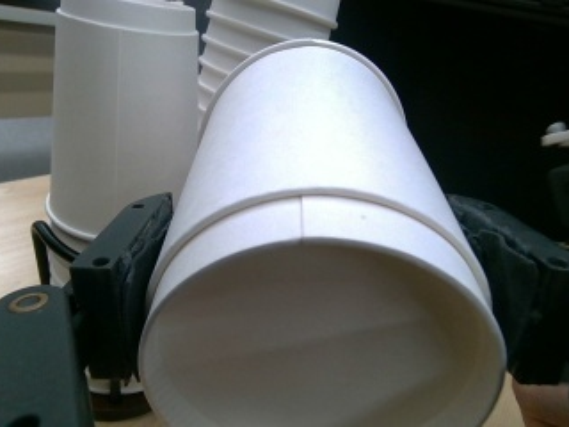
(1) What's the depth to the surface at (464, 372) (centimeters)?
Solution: Looks like 7.7 centimeters.
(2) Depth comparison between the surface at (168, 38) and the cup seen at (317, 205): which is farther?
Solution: The surface at (168, 38) is more distant.
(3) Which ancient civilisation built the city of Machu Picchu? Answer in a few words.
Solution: The Inca
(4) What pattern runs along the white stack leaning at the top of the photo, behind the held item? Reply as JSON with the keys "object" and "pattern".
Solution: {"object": "leaning white stack", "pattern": "evenly spaced raised ridges"}
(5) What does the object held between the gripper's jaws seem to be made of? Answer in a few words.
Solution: Paper or thin card
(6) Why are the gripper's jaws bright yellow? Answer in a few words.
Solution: They aren't; they're dark, nearly black.
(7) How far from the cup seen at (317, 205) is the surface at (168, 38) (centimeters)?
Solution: About 13.7 centimeters, straight-line.
